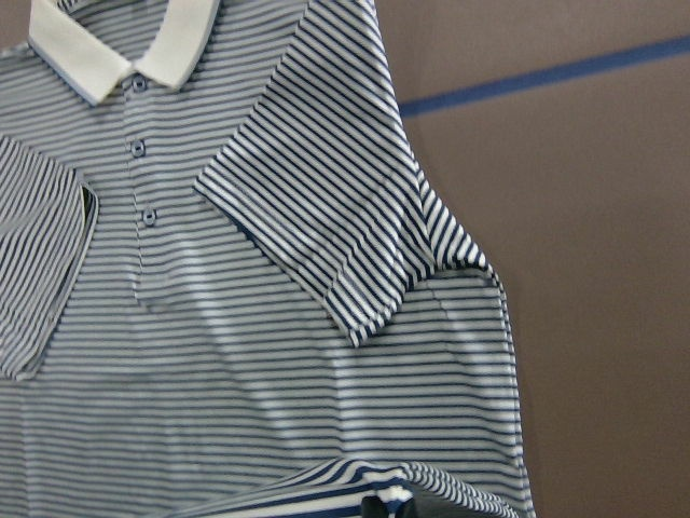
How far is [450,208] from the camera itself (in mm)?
309

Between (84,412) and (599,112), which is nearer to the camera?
(599,112)

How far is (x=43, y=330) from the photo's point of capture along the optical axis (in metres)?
0.391

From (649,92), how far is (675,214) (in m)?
0.071

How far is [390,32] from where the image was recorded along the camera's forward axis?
0.325 meters

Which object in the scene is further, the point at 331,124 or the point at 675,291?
the point at 331,124

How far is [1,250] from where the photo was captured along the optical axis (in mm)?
406

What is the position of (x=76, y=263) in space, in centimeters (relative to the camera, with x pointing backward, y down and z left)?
(-38.4, 0.5, 20.8)

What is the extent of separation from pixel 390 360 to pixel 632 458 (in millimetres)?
143

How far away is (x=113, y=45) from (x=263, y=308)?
23.9cm

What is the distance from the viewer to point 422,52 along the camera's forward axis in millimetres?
318

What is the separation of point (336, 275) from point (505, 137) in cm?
13.3

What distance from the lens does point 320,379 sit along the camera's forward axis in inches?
12.70

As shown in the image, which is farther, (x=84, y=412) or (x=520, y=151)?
(x=84, y=412)

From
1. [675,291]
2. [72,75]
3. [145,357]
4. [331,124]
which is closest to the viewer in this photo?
[675,291]

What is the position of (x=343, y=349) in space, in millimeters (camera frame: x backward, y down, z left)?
(-319, 59, 2)

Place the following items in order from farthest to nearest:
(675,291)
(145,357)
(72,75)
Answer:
(72,75), (145,357), (675,291)

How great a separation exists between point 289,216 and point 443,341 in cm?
12.8

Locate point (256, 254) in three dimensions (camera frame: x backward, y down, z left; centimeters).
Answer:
(-34.1, -0.2, 6.2)

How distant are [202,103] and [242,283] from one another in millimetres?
135

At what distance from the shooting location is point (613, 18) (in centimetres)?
28.8

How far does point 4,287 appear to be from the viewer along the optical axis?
40.4 centimetres

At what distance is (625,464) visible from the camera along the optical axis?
276 mm
